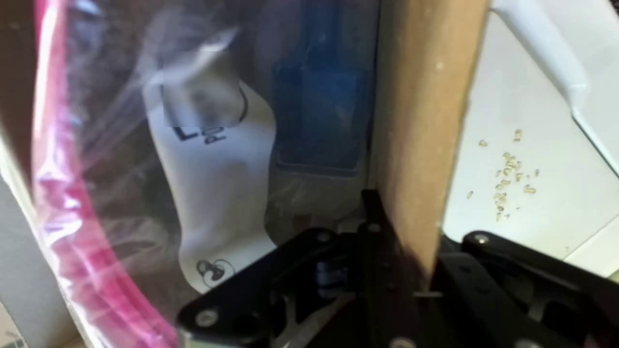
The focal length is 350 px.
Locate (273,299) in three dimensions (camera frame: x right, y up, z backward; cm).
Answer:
(-1.0, -3.3, -9.5)

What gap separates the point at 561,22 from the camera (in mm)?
330

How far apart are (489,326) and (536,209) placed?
16.03 inches

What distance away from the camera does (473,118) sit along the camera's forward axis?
0.355m

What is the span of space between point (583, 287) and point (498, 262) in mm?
21

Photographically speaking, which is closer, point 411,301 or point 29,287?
point 411,301

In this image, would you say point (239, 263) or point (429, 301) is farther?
point (239, 263)

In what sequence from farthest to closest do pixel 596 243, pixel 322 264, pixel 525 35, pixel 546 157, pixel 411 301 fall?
pixel 596 243 → pixel 546 157 → pixel 525 35 → pixel 322 264 → pixel 411 301

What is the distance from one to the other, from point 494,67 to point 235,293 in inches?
13.39

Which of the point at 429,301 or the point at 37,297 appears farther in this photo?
the point at 37,297

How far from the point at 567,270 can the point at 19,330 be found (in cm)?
42.3

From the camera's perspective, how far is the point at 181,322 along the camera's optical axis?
8.2cm

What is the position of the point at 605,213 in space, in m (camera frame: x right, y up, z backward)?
(0.356, -0.047, -0.432)

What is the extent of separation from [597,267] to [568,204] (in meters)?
0.126

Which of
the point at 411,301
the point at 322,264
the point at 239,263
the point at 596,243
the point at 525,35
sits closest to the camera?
the point at 411,301

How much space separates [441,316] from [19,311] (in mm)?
400

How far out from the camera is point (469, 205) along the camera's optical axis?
399mm

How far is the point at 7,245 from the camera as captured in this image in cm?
35.1

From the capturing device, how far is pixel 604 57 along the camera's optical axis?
348 mm

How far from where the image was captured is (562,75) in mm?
355

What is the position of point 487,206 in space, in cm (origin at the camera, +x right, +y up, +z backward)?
(19.9, -3.5, -40.3)

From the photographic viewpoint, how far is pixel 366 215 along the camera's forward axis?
142 mm

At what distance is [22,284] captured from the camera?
342 millimetres
